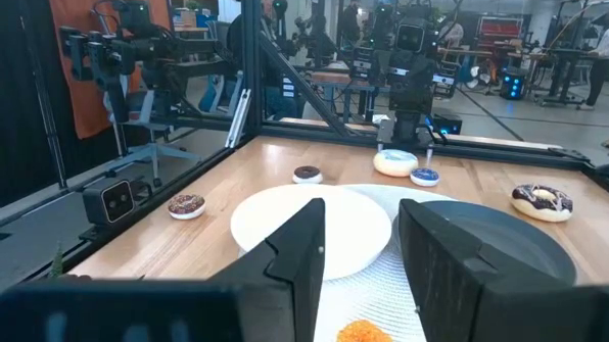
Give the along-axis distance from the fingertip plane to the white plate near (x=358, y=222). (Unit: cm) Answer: 26.8 cm in the pointing direction.
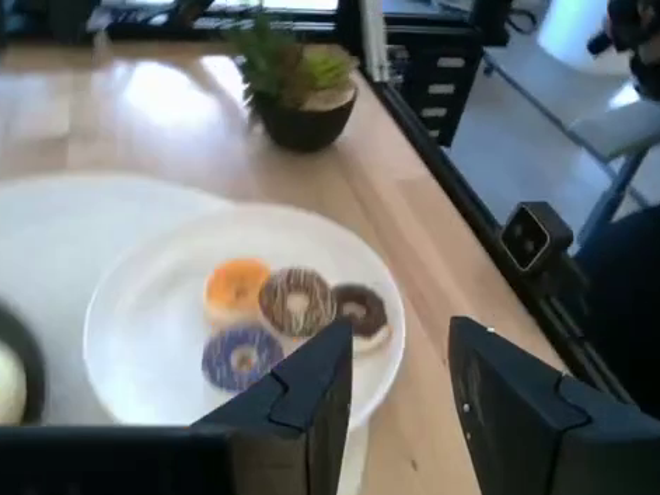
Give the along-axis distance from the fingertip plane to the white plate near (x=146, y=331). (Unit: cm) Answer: 16.0 cm in the pointing direction.
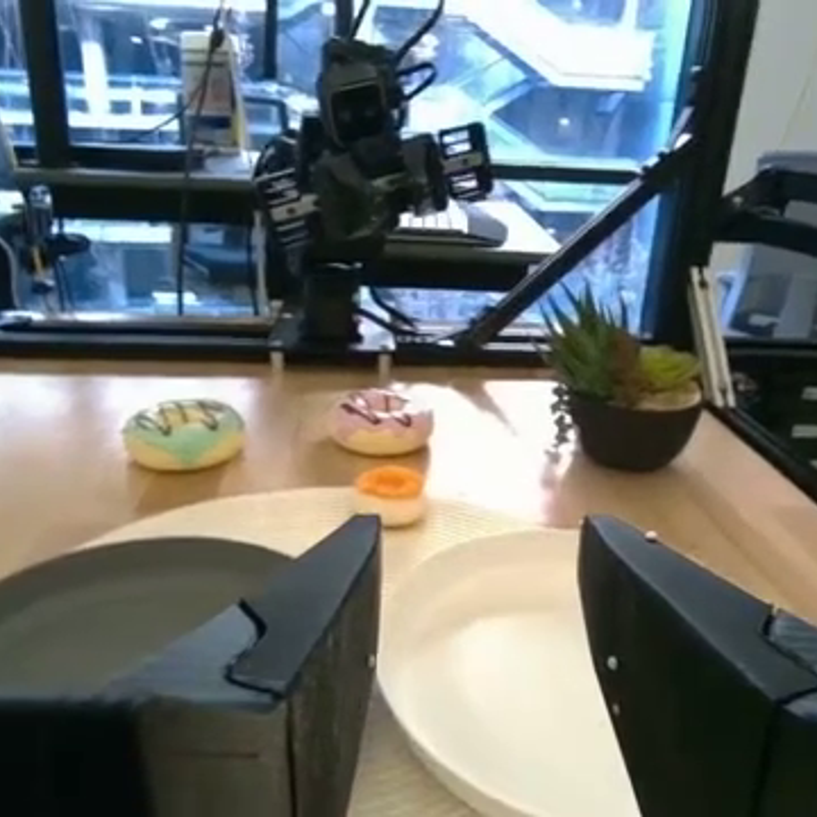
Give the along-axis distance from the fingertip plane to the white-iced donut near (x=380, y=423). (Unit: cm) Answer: 42.3 cm in the pointing direction.
